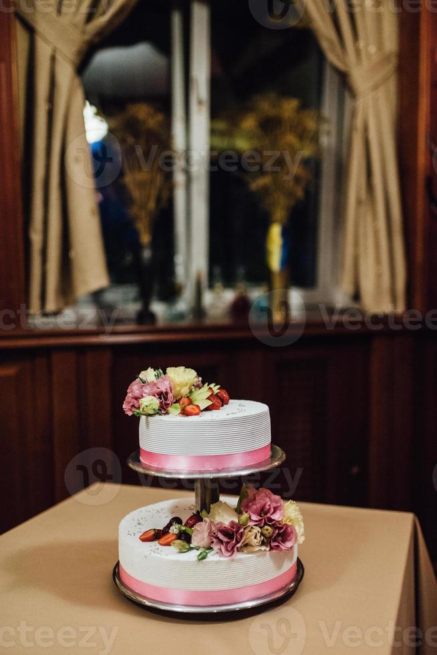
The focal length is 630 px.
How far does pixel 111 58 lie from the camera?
2555mm

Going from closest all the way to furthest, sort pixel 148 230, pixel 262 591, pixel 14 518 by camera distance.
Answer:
pixel 262 591 < pixel 14 518 < pixel 148 230

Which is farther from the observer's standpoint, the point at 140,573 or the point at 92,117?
the point at 92,117

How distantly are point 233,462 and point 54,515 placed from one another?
23.6 inches

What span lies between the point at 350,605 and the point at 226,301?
1849mm

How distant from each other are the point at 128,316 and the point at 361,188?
1100 mm

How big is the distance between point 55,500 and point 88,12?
1707mm

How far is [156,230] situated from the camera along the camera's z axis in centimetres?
269

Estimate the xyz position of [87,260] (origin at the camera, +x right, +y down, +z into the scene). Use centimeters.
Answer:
(-47, -24, 224)

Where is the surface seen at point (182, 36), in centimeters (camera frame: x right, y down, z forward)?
(-15, -122, 263)

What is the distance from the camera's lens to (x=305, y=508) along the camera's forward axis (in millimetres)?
1468

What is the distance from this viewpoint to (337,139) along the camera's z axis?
9.36ft

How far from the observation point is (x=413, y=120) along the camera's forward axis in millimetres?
2477

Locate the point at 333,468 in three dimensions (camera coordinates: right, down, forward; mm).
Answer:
(465, 570, 2531)

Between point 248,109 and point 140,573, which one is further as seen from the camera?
point 248,109

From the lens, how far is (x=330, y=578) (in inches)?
43.7

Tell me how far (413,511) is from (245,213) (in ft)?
4.78

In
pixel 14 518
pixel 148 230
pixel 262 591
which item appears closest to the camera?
pixel 262 591

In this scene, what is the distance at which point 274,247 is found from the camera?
260cm

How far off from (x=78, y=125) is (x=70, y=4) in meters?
0.41

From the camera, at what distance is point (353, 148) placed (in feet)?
8.48

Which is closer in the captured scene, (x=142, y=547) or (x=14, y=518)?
(x=142, y=547)

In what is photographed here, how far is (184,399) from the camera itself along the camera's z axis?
1.09 metres
